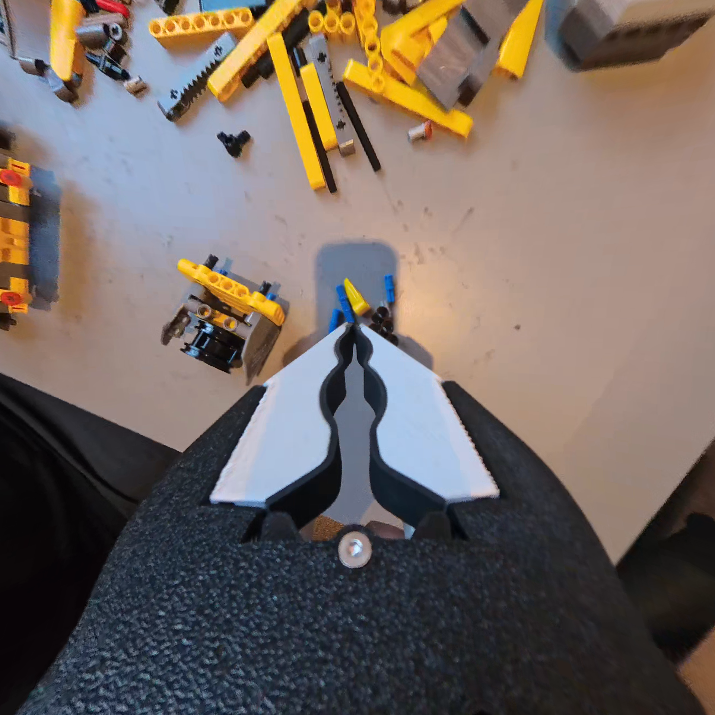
[request] From where this photo was taken, how far away is point column 527, row 431 (inches)?
[reply] approximately 7 inches
[request] what's the real distance point column 458, row 91 to point column 45, row 40
In inches, please.
[reply] approximately 9 inches
[request] In this picture, how far from the camera is point column 45, row 40 (inches)?
[reply] approximately 6 inches
[request] Depth estimate for point column 372, row 263, please. In inches, please.
[reply] approximately 7 inches
[request] Range to point column 712, row 216 (inches)?
[reply] approximately 6 inches
[request] Point column 151, row 87 — depth (inches)?
[reply] approximately 7 inches
[request] How far into the scene is point column 200, row 312, counting from the camera (inches)?
[reply] approximately 6 inches
